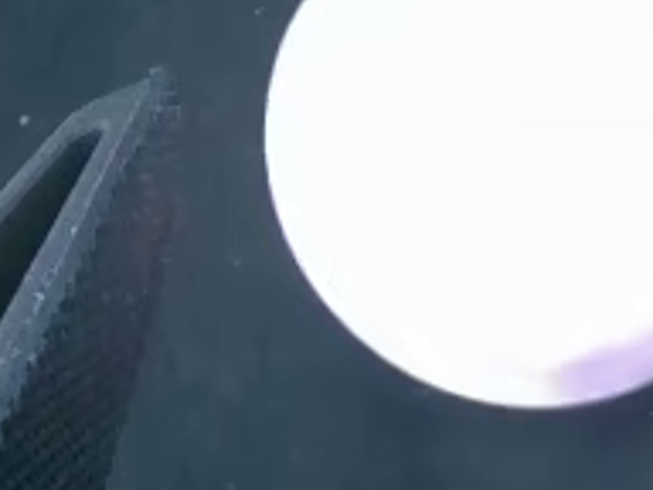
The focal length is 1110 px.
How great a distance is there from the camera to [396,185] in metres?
0.130

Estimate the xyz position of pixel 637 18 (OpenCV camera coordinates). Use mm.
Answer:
(36, -26, 124)

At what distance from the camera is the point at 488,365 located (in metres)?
0.133

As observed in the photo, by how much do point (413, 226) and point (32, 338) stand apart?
4.9 centimetres

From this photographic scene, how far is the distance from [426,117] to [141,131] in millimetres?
32

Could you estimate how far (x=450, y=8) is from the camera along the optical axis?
12.8 cm

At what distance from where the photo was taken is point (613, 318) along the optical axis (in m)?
0.126

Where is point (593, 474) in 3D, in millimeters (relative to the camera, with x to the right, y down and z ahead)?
(44, 38, 179)

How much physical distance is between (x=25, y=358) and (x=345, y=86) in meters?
0.054

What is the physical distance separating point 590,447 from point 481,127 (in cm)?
7.4

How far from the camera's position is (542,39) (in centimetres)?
12.5

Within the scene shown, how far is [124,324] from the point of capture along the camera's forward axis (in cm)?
11.4

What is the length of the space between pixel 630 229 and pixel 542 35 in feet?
0.081

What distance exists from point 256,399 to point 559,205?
82 mm

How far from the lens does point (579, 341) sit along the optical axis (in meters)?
0.128

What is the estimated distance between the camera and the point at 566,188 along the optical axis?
0.125 meters

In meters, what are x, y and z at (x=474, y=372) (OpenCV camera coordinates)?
(0.018, 0.015, 0.135)

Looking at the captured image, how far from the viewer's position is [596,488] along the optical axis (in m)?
0.179
